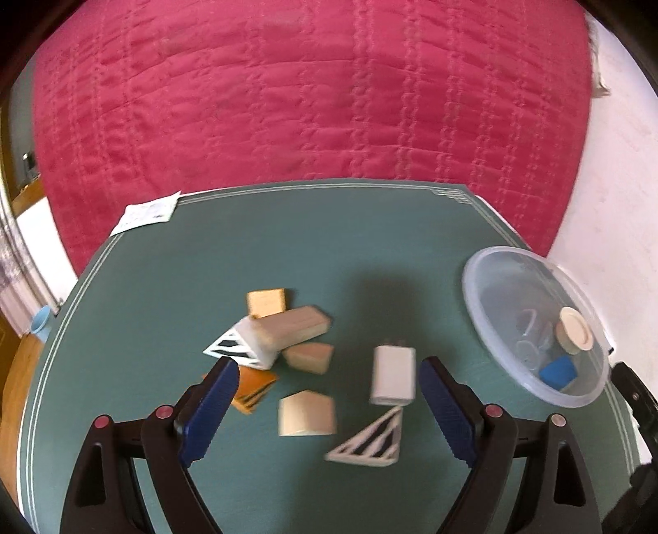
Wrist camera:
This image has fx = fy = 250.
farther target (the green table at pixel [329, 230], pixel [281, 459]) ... green table at pixel [329, 230]
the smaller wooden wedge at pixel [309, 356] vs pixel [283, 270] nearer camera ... smaller wooden wedge at pixel [309, 356]
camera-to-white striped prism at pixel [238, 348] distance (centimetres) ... 18
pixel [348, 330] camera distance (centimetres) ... 23
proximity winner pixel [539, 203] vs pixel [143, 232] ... pixel [143, 232]
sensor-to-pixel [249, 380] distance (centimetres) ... 17
